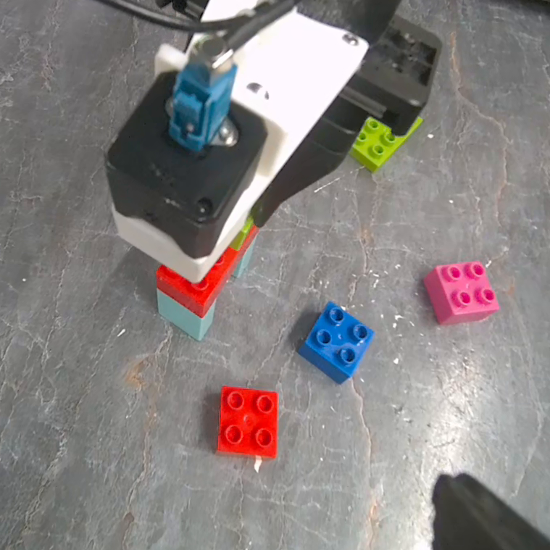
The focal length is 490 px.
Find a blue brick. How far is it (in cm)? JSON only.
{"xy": [337, 344], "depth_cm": 28.7}
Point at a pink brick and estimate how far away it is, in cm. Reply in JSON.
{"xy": [463, 296], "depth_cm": 30.7}
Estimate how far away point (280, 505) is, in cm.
26.3
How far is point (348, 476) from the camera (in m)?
0.272
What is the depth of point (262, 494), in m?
0.265
